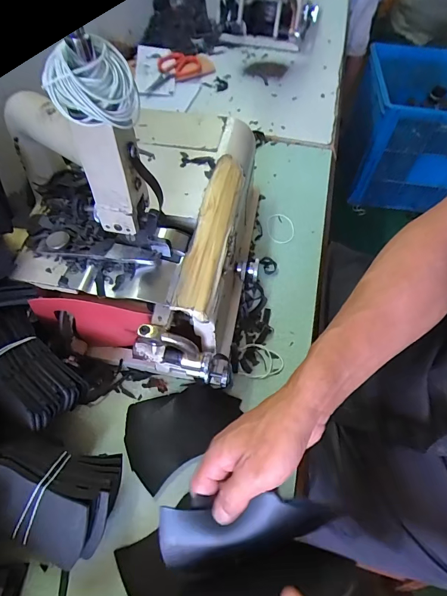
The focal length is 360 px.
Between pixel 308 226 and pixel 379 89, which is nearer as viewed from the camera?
pixel 308 226

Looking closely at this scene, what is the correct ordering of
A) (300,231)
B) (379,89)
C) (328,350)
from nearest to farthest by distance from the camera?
(328,350) → (300,231) → (379,89)

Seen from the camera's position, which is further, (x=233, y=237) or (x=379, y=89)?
(x=379, y=89)

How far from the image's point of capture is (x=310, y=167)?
2.422 ft

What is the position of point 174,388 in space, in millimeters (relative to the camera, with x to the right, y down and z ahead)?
(-63, 116, 457)

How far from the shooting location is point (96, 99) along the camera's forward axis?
0.808ft

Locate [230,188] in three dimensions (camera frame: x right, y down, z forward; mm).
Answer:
(9, -139, 454)

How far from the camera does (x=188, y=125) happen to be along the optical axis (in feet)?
1.87

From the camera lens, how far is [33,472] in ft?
1.07

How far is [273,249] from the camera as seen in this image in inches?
23.30

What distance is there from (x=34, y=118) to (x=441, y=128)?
1943 mm

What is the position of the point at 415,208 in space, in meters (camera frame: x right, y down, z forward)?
(1.048, -0.487, 1.951)

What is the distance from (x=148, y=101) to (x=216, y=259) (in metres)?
0.82

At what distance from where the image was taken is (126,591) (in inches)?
13.43

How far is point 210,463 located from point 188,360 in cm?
12.9

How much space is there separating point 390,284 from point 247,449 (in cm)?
18.5

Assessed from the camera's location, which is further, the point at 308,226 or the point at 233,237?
the point at 308,226

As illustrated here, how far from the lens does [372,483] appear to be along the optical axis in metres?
0.35

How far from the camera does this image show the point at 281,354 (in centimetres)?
48.2

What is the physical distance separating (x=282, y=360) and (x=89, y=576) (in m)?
0.31

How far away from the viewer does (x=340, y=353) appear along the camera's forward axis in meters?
0.30

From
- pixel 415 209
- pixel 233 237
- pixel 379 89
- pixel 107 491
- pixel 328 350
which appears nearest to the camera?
pixel 328 350

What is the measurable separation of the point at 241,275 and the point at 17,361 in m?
0.29
